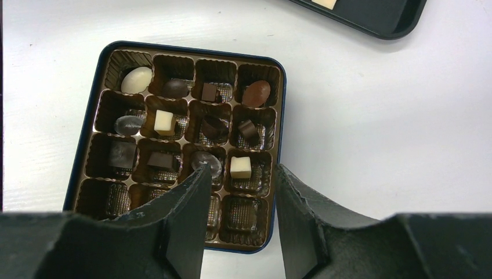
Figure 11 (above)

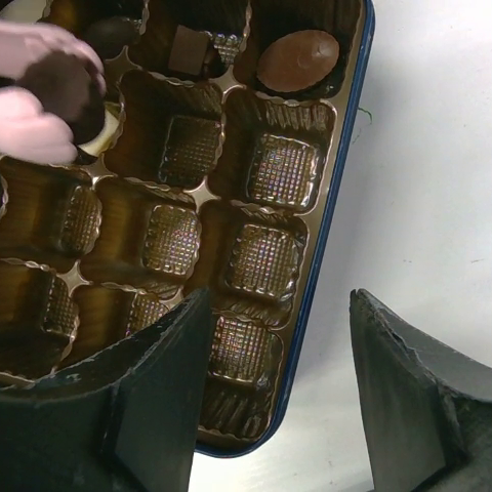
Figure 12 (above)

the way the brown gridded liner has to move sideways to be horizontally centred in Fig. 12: right.
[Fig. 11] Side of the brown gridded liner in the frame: left.
